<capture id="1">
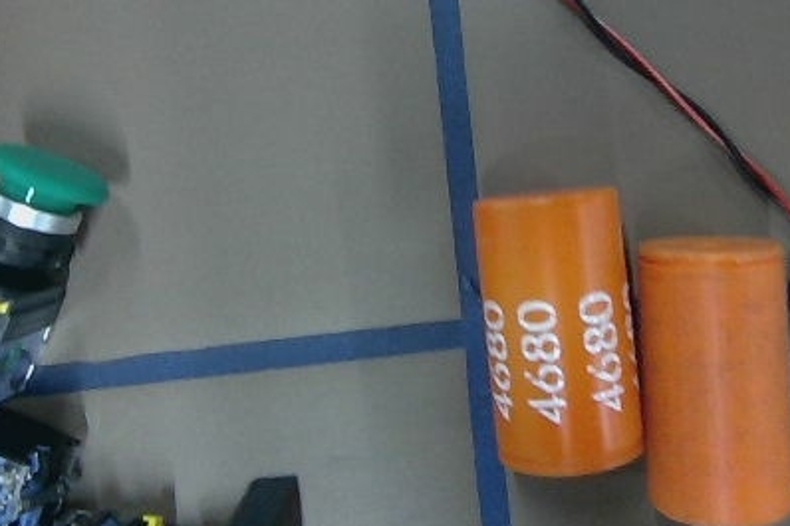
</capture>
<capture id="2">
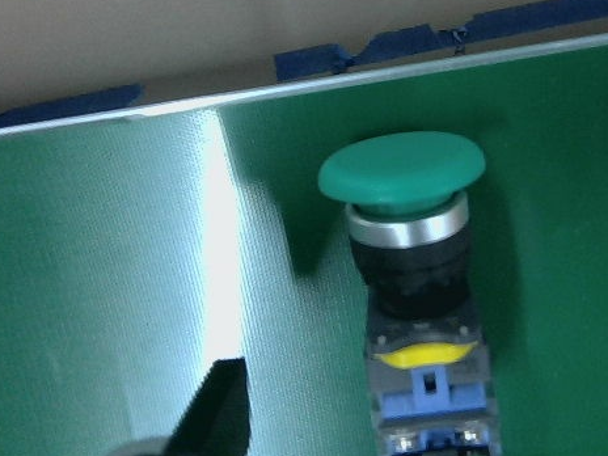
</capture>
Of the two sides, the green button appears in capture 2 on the right.
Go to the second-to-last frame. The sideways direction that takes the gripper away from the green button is right.
